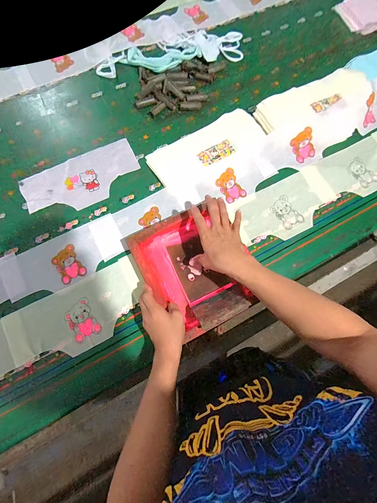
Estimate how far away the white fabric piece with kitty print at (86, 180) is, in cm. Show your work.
Opposite edges: (26, 205), (136, 159)
Actual size: about 31.8 cm
Size in pixels = sqrt((136 - 26)^2 + (205 - 159)^2) = 119 px
Focal length: about 230 px
Distance from the camera = focal length * actual size / size in pixels = 230 * 31.8 / 119 = 61.5 cm
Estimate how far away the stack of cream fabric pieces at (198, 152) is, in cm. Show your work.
Opposite edges: (156, 175), (256, 122)
Actual size: about 31.6 cm
Size in pixels = sqrt((256 - 156)^2 + (175 - 122)^2) = 113 px
Distance from the camera = focal length * actual size / size in pixels = 230 * 31.6 / 113 = 64.3 cm
